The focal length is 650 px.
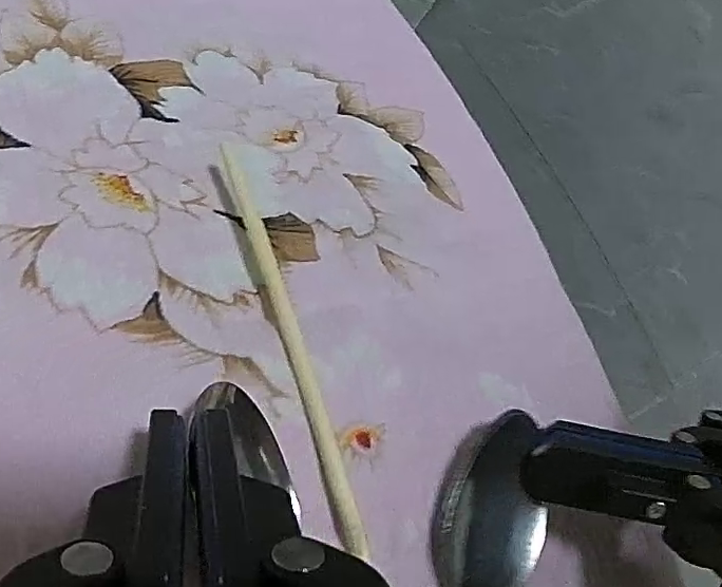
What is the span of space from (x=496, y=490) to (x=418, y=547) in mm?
28

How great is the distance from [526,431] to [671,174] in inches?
22.60

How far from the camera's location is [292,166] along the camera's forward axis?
0.698 ft

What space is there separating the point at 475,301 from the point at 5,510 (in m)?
0.16

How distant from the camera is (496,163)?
0.29 m

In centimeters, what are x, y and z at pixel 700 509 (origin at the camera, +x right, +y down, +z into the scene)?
(9.3, 5.6, 14.9)

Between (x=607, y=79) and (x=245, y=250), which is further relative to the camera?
(x=607, y=79)

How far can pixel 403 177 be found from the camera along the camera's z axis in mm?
243

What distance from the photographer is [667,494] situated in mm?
158

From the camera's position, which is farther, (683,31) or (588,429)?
(683,31)

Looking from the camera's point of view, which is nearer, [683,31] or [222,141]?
[222,141]

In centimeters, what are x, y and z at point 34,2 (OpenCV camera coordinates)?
(-10.8, -10.2, 18.8)

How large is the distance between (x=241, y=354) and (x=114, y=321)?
0.03 metres

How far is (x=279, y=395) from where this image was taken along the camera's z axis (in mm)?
157

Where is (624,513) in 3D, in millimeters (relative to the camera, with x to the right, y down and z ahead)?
(75, 59, 162)

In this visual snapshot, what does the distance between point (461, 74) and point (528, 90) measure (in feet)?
0.37

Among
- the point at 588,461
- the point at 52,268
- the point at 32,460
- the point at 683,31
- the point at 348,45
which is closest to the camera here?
the point at 32,460

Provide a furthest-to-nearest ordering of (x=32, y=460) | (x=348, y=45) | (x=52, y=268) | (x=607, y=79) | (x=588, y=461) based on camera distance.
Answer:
(x=607, y=79), (x=348, y=45), (x=588, y=461), (x=52, y=268), (x=32, y=460)

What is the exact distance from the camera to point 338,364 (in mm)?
173

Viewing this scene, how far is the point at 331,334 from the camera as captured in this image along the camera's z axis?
0.18 meters

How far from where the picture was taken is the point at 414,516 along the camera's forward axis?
0.519ft

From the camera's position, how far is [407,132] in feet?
0.86

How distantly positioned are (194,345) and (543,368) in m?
0.13
